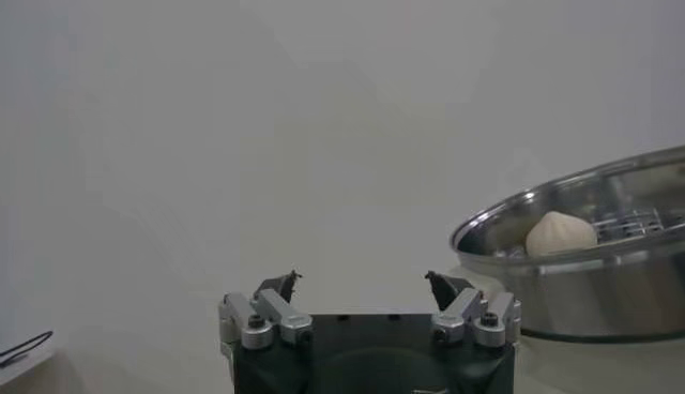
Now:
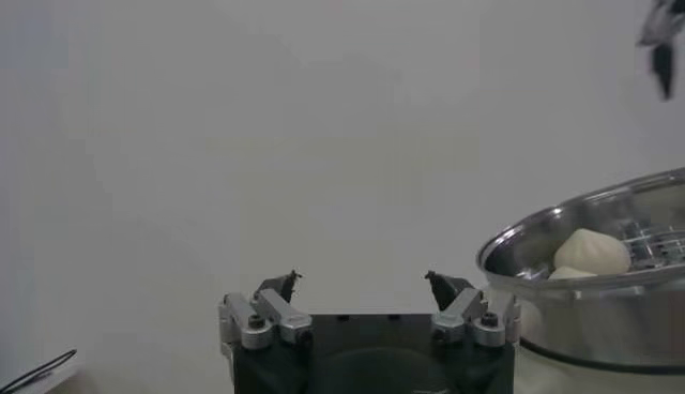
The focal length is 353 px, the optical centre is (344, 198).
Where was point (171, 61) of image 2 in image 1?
[149, 39]
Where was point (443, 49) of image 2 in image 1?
[425, 35]
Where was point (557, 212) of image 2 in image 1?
[529, 196]
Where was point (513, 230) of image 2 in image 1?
[487, 214]
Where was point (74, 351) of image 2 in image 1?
[51, 333]
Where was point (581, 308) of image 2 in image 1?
[544, 281]
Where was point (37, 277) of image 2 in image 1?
[10, 260]
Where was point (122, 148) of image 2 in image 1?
[98, 128]
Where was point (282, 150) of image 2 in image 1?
[263, 133]
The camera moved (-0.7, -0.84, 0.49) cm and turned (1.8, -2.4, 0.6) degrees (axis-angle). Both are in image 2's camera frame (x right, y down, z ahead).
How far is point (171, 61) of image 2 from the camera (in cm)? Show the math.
Match in image 1: (149, 39)
Lens distortion: small
With the camera's turn undone = (149, 39) rotated by (-1.8, 2.4, -0.6) degrees = (169, 57)
Parallax in y = 57 - 61 = -4 px, too small to triangulate
Depth ≈ 59.5 cm
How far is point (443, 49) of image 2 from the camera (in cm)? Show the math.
Match in image 1: (425, 35)
Lens distortion: small
With the camera's turn undone = (425, 35) rotated by (-1.8, 2.4, -0.6) degrees = (438, 46)
Parallax in x = 438 - 443 = -5 px, too small to triangulate
Depth ≈ 60.0 cm
